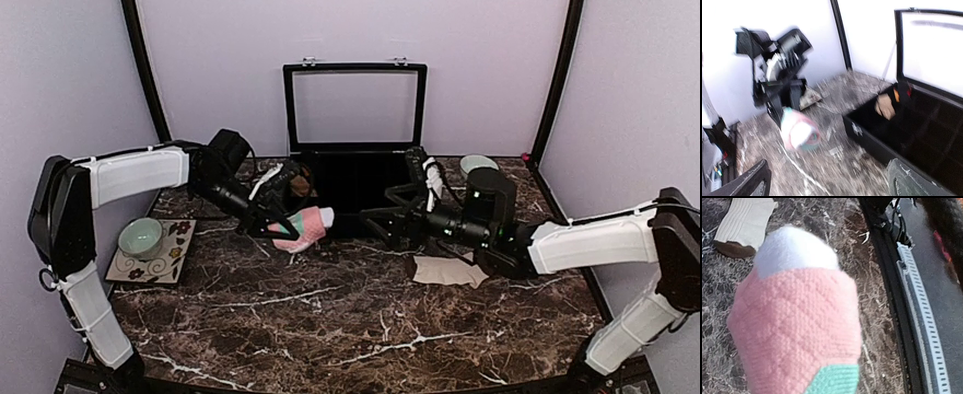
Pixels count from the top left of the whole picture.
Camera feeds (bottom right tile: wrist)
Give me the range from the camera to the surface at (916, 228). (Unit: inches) 26.1 in.
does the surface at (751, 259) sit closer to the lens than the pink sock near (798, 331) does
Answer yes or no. No.
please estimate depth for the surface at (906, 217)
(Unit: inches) 26.4 in.
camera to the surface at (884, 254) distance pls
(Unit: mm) 494 mm.
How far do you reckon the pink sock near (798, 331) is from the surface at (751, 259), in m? 0.286 m.
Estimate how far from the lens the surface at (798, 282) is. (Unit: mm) 70 mm.
